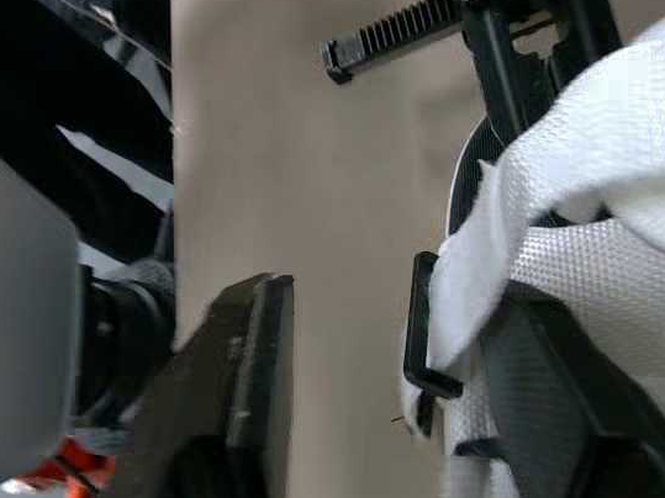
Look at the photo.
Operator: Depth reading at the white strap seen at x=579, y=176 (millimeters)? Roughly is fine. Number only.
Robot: 70
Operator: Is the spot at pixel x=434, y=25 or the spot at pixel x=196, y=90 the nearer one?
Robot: spot at pixel x=434, y=25
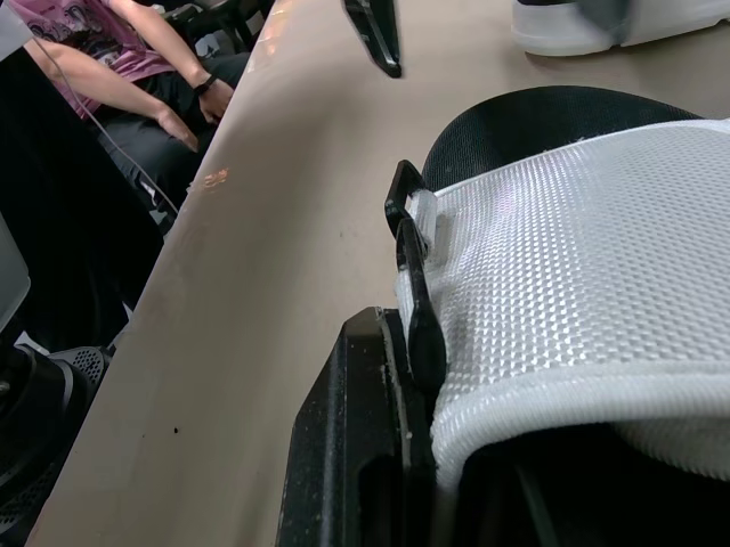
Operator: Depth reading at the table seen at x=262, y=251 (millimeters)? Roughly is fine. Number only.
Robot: 203
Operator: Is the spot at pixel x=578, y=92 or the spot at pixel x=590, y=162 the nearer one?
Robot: spot at pixel x=590, y=162
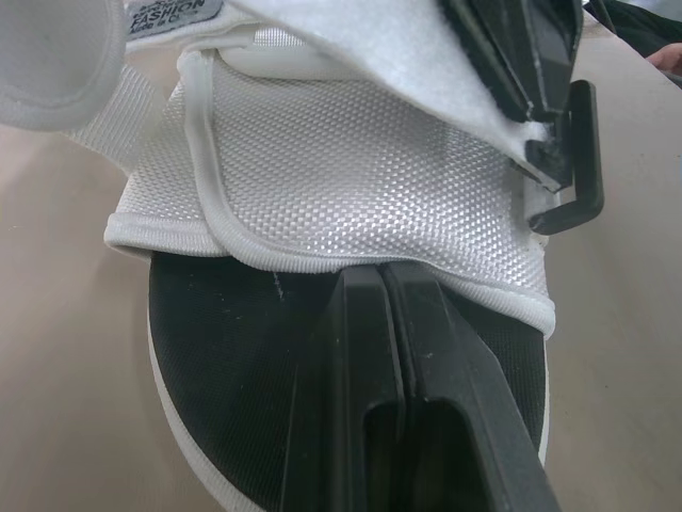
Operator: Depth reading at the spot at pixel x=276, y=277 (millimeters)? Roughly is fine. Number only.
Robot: 102
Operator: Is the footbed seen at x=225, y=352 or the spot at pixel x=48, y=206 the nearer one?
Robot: footbed seen at x=225, y=352
